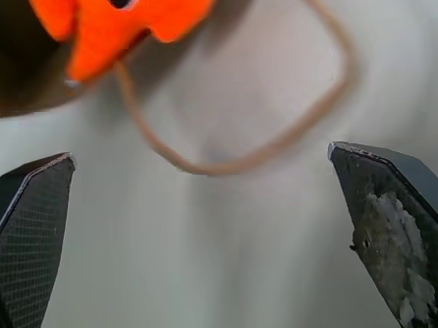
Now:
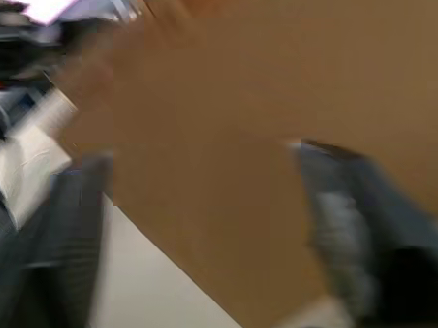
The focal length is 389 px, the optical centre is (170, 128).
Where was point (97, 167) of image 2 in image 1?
on the gripper
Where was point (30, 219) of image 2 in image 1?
on the gripper
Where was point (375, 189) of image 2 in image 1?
on the gripper
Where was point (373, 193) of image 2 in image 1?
on the gripper
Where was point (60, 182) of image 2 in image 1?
on the gripper
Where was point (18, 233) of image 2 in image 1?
on the gripper
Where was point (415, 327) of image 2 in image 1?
on the gripper
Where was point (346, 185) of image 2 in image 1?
on the gripper
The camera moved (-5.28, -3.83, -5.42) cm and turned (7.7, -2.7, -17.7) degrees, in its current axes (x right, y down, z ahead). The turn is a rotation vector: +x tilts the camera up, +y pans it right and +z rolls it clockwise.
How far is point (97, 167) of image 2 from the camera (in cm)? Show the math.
Match in image 1: it moves with the camera, so can't triangulate
Depth ≈ 9.1 cm
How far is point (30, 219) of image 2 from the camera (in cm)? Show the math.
Match in image 1: it moves with the camera, so can't triangulate
Depth ≈ 7.3 cm
